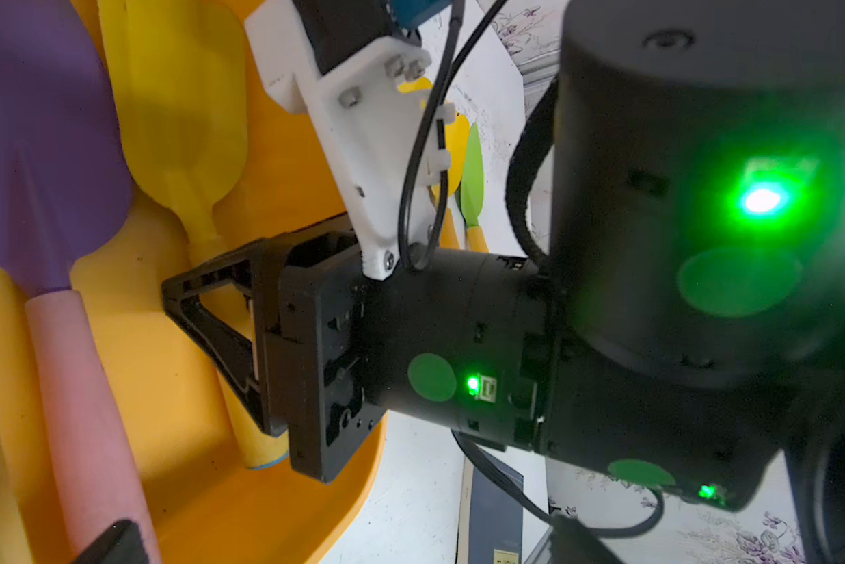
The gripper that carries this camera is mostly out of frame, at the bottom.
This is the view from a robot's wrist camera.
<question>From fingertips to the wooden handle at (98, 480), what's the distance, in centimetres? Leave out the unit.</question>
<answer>11.0</answer>
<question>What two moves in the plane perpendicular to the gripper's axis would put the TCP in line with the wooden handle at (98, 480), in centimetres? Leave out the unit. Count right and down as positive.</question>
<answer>(-8.9, 4.0)</answer>
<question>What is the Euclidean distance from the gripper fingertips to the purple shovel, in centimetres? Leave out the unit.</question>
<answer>18.3</answer>
